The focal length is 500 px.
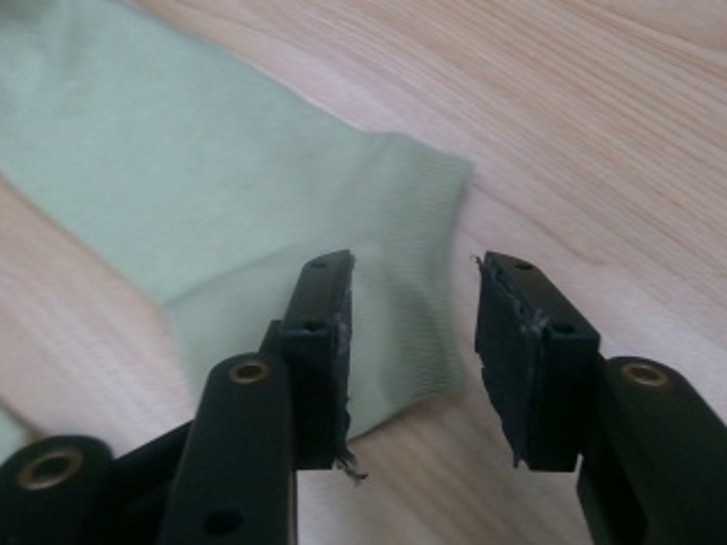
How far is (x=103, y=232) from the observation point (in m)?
0.15

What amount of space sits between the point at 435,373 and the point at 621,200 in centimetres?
7.6

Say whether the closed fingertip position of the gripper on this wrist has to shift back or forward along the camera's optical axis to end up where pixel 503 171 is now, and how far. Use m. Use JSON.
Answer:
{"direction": "forward", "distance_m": 0.037}

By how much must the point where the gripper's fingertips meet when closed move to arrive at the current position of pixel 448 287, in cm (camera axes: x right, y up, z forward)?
(1.4, 0.2, 2.7)

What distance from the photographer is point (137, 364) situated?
135mm

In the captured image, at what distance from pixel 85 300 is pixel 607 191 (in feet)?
0.51

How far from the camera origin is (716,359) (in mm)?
132

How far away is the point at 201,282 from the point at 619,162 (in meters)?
0.13

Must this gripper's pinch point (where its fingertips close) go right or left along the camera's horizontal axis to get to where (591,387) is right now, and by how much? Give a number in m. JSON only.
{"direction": "right", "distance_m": 0.024}

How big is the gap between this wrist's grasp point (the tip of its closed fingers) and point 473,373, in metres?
0.04

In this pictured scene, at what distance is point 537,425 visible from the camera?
0.251ft

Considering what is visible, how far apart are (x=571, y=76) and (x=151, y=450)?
15.9 cm

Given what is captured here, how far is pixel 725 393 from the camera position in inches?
5.09

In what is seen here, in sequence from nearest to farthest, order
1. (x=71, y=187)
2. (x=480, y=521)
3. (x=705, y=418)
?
(x=705, y=418), (x=480, y=521), (x=71, y=187)

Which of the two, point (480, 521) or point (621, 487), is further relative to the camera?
point (480, 521)

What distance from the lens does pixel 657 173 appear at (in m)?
0.15

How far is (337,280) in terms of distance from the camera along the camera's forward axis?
92 millimetres

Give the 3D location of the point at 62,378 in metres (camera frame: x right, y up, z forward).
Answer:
(-0.082, -0.029, 0.135)

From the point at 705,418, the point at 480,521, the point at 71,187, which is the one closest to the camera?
the point at 705,418

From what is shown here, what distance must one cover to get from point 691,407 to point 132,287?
0.442 ft

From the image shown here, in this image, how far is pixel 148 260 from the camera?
14.4cm

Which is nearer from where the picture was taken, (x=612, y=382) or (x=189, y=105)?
(x=612, y=382)

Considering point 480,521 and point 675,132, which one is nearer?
point 480,521

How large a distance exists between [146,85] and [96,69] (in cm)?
1.9

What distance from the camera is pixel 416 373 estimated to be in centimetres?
13.2

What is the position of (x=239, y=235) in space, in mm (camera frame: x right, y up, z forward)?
(-36, 11, 145)

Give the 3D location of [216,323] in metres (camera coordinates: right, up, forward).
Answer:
(-0.041, -0.014, 0.138)
